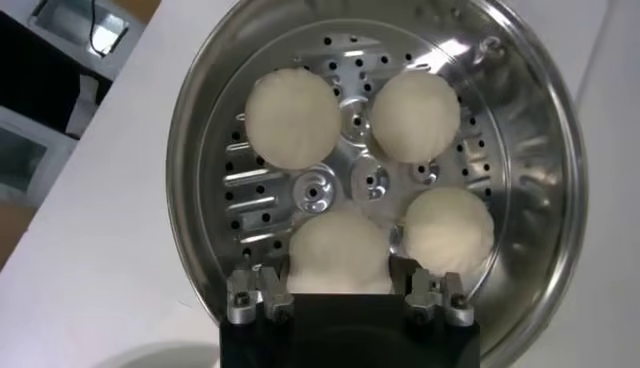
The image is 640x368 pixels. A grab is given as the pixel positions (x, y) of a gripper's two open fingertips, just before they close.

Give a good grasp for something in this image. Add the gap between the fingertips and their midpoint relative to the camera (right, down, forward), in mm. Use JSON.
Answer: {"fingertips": [[236, 114], [343, 128]], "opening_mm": 83, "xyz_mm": [-25, -49, 253]}

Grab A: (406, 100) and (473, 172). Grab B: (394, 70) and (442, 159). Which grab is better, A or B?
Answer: B

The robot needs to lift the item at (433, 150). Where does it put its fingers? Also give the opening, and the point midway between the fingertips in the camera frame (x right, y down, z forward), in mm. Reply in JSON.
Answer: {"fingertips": [[384, 74], [436, 166]], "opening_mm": 90, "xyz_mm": [74, -55, 279]}

